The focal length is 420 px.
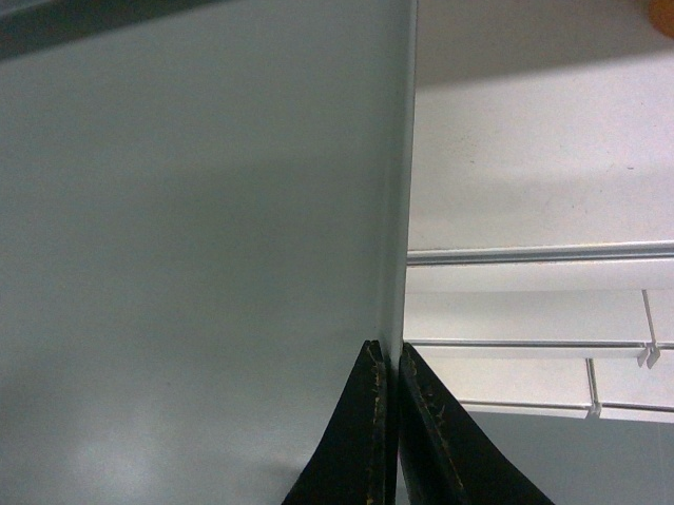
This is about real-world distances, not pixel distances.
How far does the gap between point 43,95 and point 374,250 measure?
0.161 m

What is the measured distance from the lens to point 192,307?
0.418 ft

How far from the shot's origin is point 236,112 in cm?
14.5

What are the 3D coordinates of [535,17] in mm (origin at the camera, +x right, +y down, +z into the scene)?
(146, -174, 311)

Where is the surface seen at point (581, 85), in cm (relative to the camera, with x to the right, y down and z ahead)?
(16.2, -11.0, 27.7)

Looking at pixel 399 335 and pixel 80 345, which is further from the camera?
pixel 80 345

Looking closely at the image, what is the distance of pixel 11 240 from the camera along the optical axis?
164mm

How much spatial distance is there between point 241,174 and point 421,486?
0.103m

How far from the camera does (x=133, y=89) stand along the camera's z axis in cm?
16.4

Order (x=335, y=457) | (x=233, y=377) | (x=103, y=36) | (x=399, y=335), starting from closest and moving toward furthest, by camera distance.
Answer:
1. (x=335, y=457)
2. (x=399, y=335)
3. (x=233, y=377)
4. (x=103, y=36)

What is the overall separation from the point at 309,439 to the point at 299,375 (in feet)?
0.052

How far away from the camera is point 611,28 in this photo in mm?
288

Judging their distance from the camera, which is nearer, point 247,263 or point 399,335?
point 399,335

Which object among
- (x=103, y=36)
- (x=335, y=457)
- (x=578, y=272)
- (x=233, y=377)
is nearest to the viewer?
(x=335, y=457)

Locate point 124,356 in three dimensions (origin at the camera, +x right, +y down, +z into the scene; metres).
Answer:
(-0.065, 0.032, 0.129)

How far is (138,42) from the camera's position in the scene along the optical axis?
169mm

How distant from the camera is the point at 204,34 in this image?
160 millimetres

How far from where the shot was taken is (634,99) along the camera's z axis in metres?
0.263

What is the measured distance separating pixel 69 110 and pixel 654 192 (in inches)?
11.89

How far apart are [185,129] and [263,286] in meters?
0.068

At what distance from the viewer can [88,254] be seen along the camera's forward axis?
0.147 metres

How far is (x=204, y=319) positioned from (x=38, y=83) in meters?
0.139

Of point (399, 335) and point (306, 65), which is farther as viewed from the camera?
point (306, 65)
